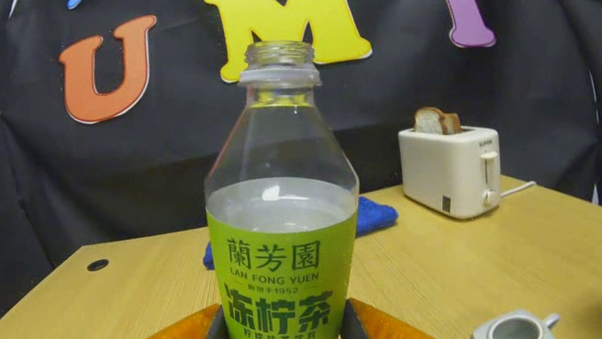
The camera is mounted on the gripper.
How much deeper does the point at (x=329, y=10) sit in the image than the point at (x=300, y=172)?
0.368 meters more distance.

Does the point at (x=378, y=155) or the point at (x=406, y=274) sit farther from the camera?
The point at (x=378, y=155) sits farther back.

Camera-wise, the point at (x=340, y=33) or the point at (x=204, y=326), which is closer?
Closer: the point at (x=204, y=326)

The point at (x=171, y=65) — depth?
I'd say 0.461 meters.

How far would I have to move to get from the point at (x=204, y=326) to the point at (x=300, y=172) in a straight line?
They're about 0.088 meters apart.

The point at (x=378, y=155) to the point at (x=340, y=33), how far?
Straight line: 0.261 meters.

